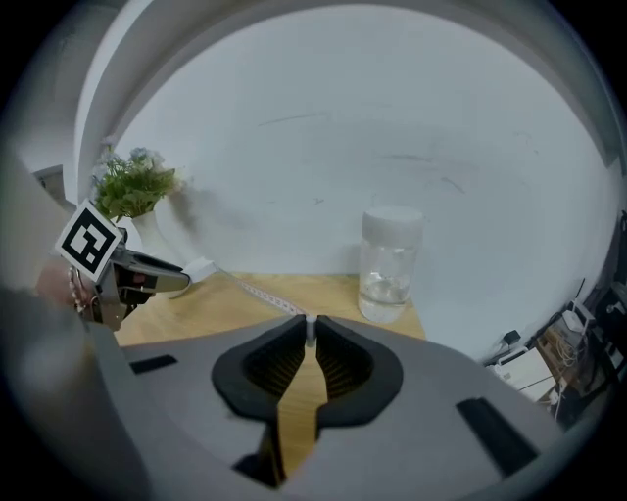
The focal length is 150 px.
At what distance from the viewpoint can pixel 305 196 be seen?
24.4 centimetres

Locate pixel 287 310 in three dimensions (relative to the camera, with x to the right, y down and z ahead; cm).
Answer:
(-4.1, 9.9, 21.7)

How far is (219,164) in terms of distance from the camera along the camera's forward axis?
0.246 metres

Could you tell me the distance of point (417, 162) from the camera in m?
0.187

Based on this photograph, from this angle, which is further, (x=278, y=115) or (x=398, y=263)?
(x=278, y=115)

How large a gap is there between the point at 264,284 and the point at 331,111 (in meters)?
0.335

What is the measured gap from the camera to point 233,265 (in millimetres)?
334

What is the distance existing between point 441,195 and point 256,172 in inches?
12.89

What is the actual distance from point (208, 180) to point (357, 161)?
0.301 m

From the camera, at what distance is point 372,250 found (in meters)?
0.155

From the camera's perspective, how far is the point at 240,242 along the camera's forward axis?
305mm

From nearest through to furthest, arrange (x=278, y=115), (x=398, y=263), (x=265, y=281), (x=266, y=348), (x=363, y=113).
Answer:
(x=266, y=348) → (x=398, y=263) → (x=363, y=113) → (x=278, y=115) → (x=265, y=281)

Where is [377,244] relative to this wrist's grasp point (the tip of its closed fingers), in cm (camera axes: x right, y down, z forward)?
(7.2, -5.6, 3.8)

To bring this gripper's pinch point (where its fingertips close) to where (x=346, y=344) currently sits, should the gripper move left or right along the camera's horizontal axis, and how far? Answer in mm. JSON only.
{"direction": "right", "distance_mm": 25}

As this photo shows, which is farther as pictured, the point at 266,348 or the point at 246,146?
the point at 246,146

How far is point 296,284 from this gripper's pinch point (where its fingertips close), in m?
0.175

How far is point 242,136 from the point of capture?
0.218 m

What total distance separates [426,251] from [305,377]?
27.9 centimetres

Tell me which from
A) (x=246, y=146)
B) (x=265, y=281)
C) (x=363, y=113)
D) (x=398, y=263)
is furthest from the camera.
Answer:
(x=265, y=281)

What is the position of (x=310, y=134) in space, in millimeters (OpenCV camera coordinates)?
(-6, -180, 203)

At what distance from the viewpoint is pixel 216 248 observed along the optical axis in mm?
327

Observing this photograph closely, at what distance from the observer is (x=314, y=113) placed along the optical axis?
186 mm

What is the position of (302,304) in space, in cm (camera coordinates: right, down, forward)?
(-1.9, 9.5, 23.1)

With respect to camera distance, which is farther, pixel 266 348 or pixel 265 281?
pixel 265 281

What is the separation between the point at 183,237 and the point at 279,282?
32.2cm

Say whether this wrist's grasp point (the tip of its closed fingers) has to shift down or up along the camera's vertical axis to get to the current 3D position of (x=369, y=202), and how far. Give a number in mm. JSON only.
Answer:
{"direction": "up", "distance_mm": 127}

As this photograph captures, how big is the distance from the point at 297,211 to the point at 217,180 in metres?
0.188
